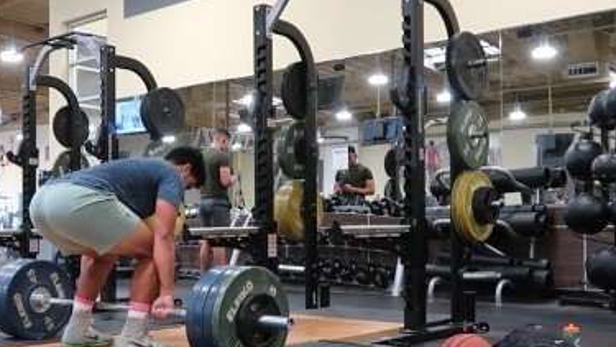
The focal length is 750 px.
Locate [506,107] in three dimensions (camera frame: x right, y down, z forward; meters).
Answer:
(1.58, -0.52, 6.30)

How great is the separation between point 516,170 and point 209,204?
7.62 feet

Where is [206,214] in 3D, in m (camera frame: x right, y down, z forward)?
(-0.74, 0.30, 5.41)

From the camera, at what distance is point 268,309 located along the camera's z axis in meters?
2.65

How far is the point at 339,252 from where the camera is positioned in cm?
713

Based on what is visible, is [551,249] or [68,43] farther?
[551,249]

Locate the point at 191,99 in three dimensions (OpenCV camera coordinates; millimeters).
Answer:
(-1219, -772, 7816)

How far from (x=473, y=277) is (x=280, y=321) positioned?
279 cm

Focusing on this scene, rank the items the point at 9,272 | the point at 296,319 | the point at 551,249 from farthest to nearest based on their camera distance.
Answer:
the point at 551,249 > the point at 296,319 > the point at 9,272

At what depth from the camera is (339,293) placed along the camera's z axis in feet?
21.6

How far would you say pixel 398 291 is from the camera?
245 inches

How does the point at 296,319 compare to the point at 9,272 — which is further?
the point at 296,319

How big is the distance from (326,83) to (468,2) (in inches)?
58.6

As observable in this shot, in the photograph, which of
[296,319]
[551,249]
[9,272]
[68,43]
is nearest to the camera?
[9,272]

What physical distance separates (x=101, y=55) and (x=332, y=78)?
96.8 inches

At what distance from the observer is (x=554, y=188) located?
6.11 meters

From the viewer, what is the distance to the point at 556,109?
6136 mm

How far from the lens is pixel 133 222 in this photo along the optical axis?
2.77 meters

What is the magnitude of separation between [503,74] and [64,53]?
5.33 meters

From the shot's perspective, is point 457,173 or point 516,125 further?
point 516,125

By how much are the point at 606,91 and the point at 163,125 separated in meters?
2.90

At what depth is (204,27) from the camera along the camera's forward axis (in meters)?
7.59

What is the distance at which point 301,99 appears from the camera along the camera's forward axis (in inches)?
182
